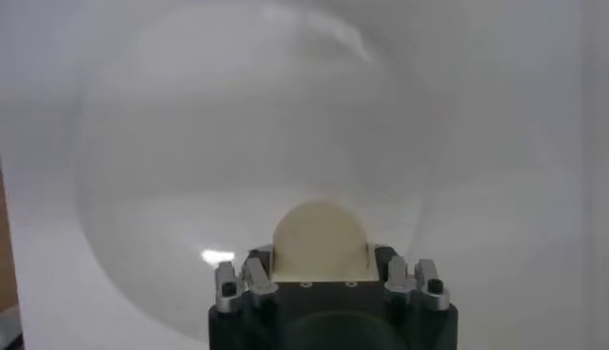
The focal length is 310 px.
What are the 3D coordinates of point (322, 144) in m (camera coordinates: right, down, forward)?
(0.015, -0.036, 0.305)

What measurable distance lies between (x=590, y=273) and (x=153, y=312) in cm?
46.8

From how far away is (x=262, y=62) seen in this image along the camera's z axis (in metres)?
0.29

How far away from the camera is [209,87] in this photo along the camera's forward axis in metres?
0.29

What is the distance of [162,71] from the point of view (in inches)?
10.83

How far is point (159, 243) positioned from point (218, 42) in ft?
0.63

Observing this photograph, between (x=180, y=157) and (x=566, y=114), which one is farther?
(x=566, y=114)

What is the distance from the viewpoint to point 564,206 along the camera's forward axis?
342 millimetres

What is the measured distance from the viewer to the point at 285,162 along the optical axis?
303 millimetres

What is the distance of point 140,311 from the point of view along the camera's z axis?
298mm

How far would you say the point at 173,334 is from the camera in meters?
0.30

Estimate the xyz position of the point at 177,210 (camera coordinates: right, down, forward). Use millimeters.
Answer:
(-122, 28, 294)

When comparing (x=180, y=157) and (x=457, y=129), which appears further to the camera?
(x=457, y=129)

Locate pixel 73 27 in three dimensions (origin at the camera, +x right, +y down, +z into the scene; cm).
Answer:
(-20.9, -13.8, 27.8)

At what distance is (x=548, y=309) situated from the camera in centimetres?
35.0

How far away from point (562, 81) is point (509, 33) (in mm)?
79

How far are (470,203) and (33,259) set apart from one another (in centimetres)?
43.0

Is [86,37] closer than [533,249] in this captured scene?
Yes

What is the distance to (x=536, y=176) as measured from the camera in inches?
13.21

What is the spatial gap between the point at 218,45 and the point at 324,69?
0.322 ft

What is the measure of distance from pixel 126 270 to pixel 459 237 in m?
0.33
